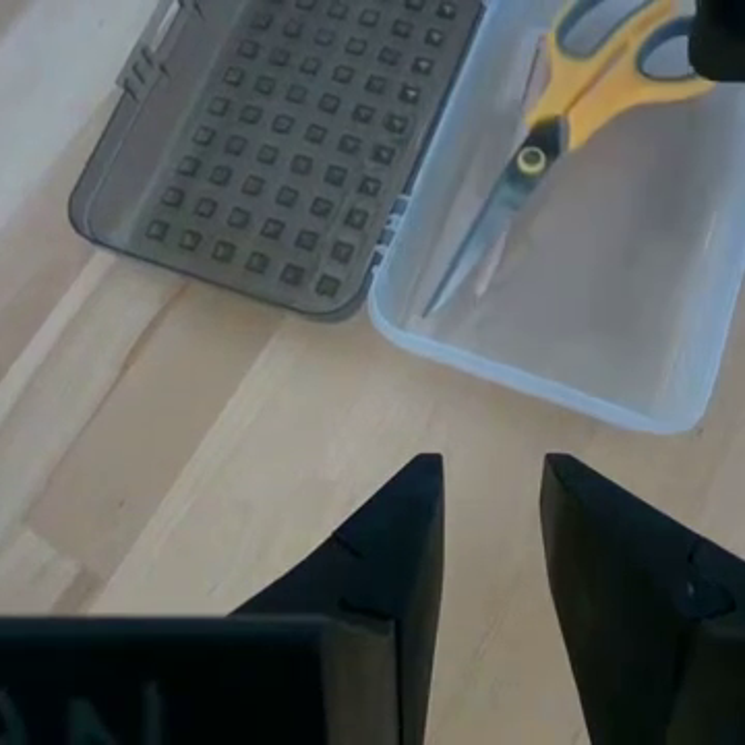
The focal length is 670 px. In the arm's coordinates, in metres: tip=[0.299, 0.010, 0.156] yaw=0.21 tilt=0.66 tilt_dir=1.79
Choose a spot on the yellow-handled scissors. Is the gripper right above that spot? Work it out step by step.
Yellow-handled scissors: pixel (603, 83)
Where the gripper would land: (457, 553)
Error right in the picture ~ 0.061 m
Error up in the picture ~ 0.184 m
Picture right, in the arm's axes = (cos(yaw), sin(yaw)) = (cos(0.21), sin(0.21)) = (0.978, 0.208)
Picture up, in the arm's axes = (-sin(yaw), cos(yaw)) = (-0.208, 0.978)
Move = error right * picture right + error up * picture up = 0.061 * (0.978, 0.208) + 0.184 * (-0.208, 0.978) = (0.021, 0.193) m
Goal = tip + move = (0.299, 0.010) + (0.021, 0.193) = (0.320, 0.203) m
Distance to move = sqrt(0.021**2 + 0.193**2) = 0.194 m
Lined up (within 0.02 m)? 0.194 >= 0.02, so no
